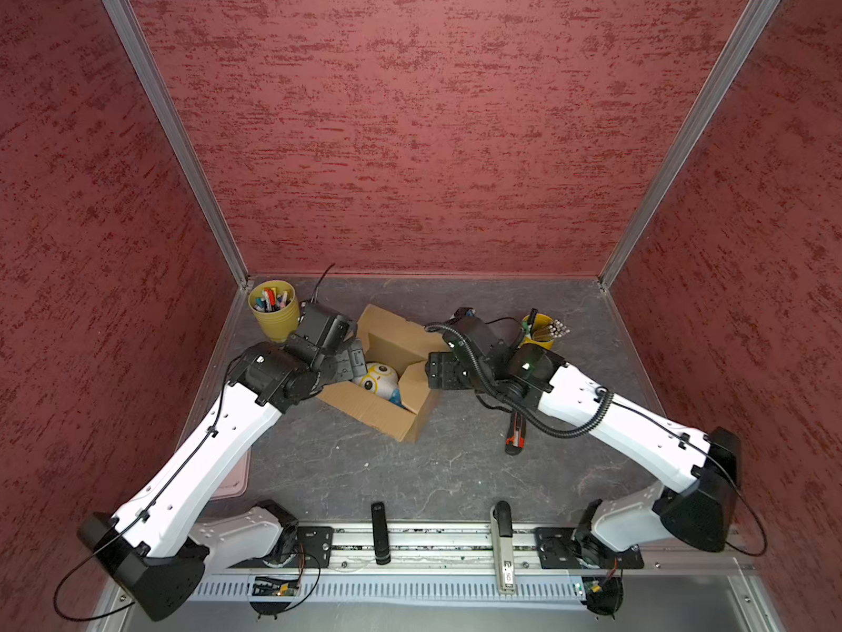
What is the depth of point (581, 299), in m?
1.18
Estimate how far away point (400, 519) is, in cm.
80.0
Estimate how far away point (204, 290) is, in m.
1.05
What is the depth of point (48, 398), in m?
0.60
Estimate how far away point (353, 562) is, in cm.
74.2
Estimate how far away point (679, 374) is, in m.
0.95
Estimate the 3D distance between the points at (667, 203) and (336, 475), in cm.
107.1
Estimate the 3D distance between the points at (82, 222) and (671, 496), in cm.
98.7
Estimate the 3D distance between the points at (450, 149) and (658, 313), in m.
0.70
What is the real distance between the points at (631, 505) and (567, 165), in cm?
77.6
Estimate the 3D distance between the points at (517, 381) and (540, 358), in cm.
5.0
